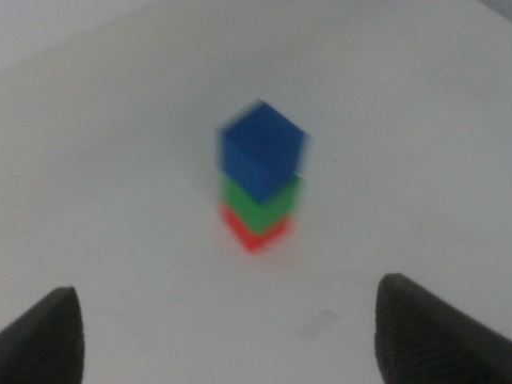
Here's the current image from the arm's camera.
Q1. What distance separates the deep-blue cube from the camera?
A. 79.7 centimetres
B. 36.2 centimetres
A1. B

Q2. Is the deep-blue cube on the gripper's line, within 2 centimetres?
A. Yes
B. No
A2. B

